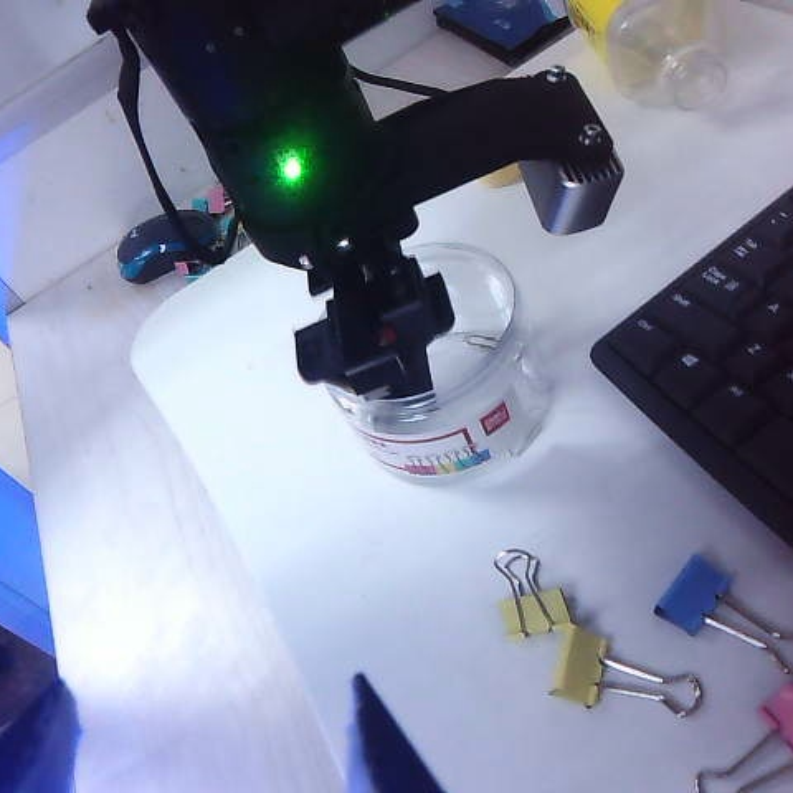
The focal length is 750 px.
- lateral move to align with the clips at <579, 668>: right: 12 cm
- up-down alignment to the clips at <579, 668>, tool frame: down: 15 cm
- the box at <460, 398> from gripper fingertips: 23 cm
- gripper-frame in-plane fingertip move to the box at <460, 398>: right: 8 cm / down: 8 cm
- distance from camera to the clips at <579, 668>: 28 cm
